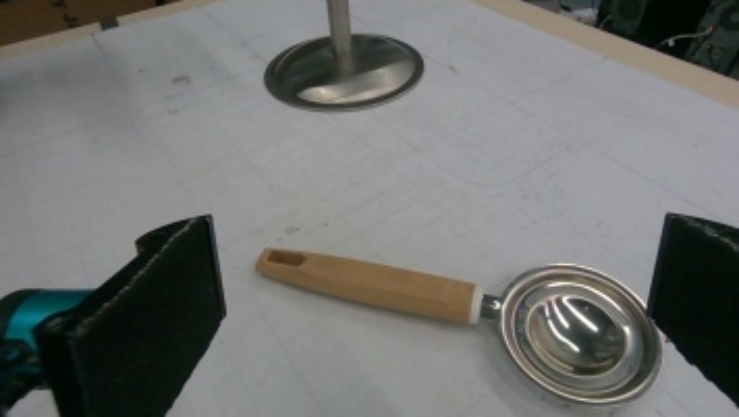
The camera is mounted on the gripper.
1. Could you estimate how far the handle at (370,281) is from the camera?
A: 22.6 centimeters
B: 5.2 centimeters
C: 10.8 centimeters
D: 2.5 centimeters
A
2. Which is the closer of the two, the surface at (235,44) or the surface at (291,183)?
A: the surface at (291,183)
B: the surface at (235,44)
A
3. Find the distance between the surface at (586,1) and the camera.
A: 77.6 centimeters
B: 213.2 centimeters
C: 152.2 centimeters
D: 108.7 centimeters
B
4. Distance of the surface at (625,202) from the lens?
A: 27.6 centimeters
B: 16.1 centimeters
A
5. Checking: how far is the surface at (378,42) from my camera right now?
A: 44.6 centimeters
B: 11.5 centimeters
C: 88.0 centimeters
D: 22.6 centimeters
A
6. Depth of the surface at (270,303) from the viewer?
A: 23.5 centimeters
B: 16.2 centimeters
A
